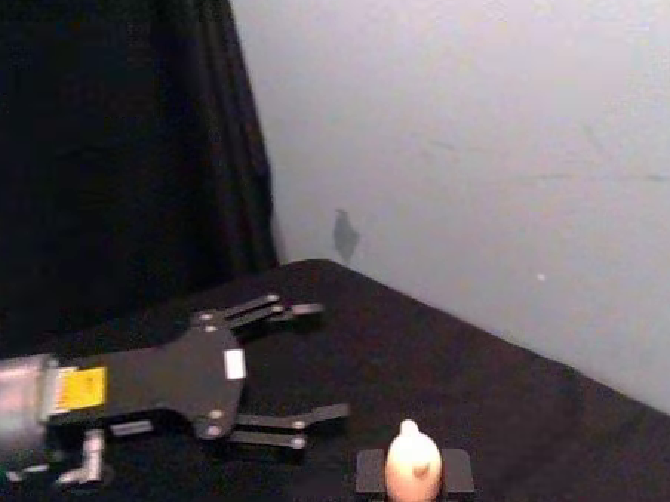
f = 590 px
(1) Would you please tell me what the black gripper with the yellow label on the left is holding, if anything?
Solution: It isn't holding anything; its fingers are open and empty.
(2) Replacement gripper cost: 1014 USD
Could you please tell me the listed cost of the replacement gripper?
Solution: The replacement gripper is listed at 1014 USD.
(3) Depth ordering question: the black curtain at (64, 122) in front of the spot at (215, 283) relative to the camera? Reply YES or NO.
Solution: YES
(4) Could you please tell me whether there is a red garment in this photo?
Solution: No, there isn't.
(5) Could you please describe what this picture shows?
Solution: A black robotic gripper with a yellow label extends over a dark cloth-covered surface beside a pale wall and a black curtain, with a pale rounded object at the bottom of the view.
